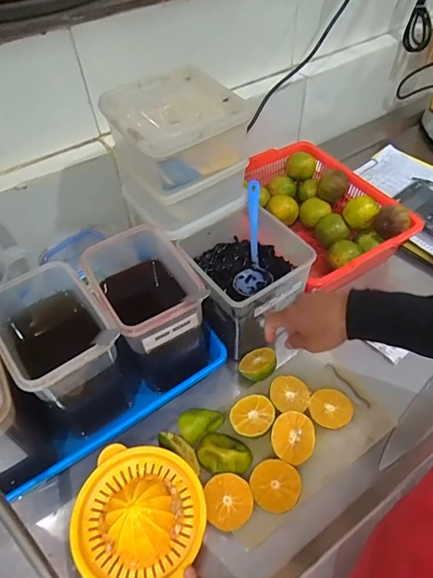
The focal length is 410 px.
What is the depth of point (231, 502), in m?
0.434
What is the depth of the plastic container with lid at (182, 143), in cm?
50.5
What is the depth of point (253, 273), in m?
0.546
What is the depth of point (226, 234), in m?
0.514
